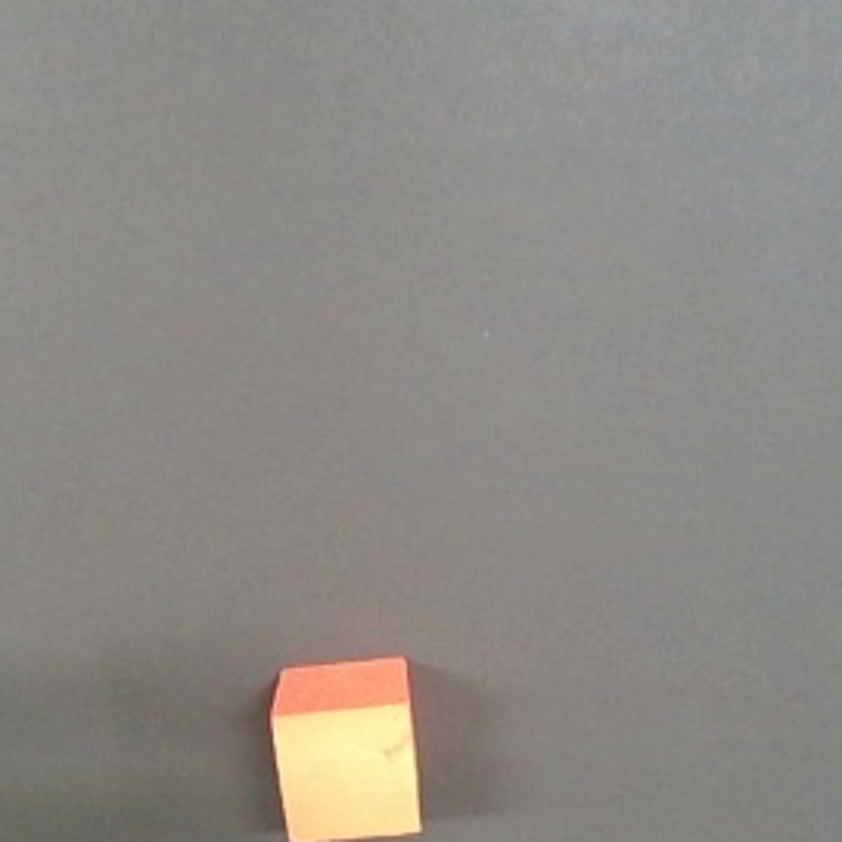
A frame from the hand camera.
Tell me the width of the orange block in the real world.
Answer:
5.8cm.
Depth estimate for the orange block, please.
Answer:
52.6cm.
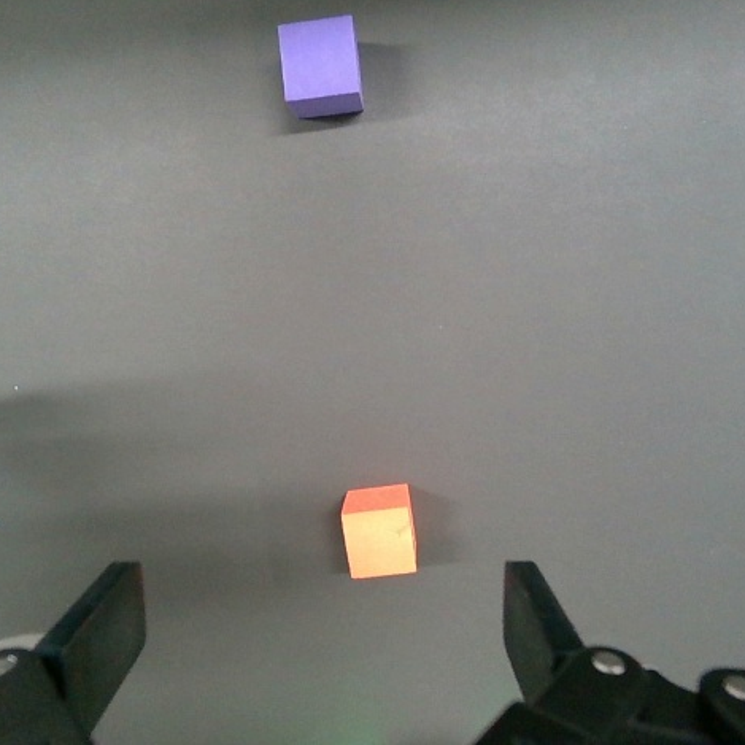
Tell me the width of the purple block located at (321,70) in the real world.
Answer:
6.0cm.
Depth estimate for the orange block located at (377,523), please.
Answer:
54.5cm.
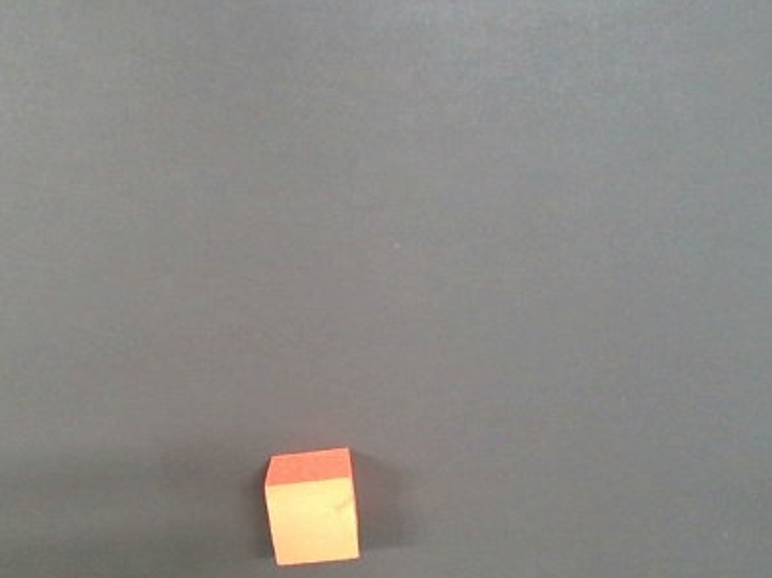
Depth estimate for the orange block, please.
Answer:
52.2cm.
